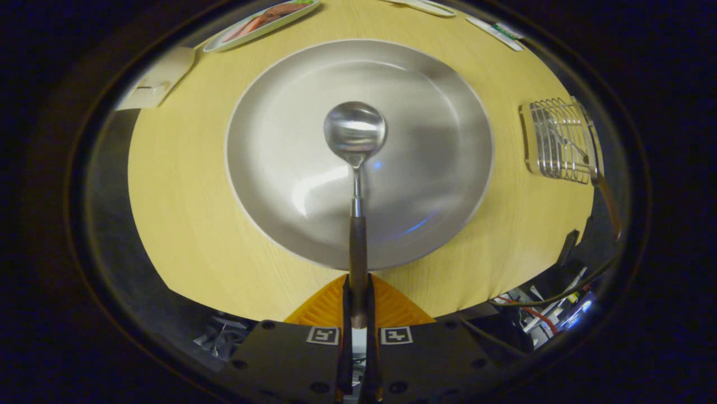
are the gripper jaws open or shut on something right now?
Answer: They're shut on a dark handle.
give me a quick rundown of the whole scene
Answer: A gripper is holding a metal spoon with a dark handle over a big round grey plate on a pale wooden table. There's a wire rack-like metal item on the right, and a dish with food on it at the top left. Everything is seen through a fisheye view with dark edges.
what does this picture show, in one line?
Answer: A wrist-camera view of a gripper holding a spoon over a large plate on a wooden table.
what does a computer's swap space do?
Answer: It uses disk space to hold memory pages that don't fit in RAM.
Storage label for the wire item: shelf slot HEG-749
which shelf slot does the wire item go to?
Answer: Slot HEG-749
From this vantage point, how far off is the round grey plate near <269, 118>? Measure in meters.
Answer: 0.115 m
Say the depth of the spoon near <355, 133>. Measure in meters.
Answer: 0.121 m
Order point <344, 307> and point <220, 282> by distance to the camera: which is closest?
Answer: point <344, 307>
